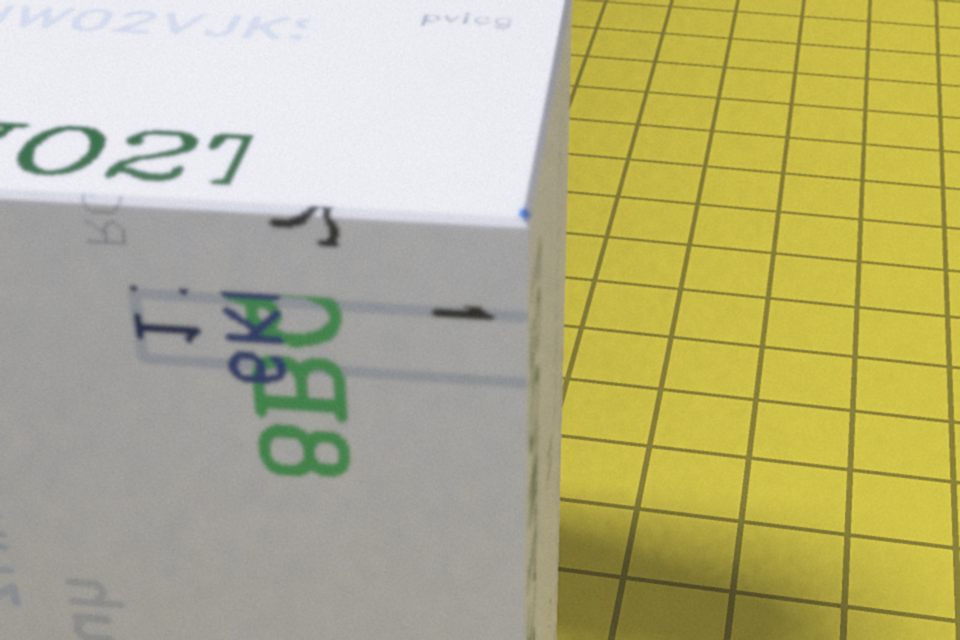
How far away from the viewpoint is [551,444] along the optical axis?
9.54 inches

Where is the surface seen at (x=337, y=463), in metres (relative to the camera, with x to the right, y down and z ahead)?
(-0.016, 0.016, 0.198)

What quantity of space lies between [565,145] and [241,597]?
0.07 meters

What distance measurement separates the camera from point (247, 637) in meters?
0.21

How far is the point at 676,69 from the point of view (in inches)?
26.72

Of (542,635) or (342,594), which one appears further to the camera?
(542,635)

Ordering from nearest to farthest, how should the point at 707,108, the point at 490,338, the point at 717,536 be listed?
the point at 490,338 < the point at 717,536 < the point at 707,108

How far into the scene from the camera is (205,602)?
213 millimetres

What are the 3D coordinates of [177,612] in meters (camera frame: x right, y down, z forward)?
(-0.037, 0.036, 0.214)

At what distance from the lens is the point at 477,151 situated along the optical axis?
0.19 m

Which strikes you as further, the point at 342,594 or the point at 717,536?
the point at 717,536

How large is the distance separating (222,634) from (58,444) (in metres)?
0.03

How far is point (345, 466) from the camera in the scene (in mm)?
198

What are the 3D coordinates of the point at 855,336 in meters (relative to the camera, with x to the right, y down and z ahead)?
(0.113, 0.005, 0.524)

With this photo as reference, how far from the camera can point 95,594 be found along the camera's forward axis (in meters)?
0.21

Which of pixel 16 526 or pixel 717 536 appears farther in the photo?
pixel 717 536

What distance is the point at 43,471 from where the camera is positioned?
0.20m

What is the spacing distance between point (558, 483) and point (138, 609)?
0.08 m

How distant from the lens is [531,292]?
0.615 feet

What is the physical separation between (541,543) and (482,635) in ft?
0.08

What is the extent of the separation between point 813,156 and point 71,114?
0.45 meters

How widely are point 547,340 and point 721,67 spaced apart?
1.572ft

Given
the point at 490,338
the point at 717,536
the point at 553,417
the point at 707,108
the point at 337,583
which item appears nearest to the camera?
the point at 490,338
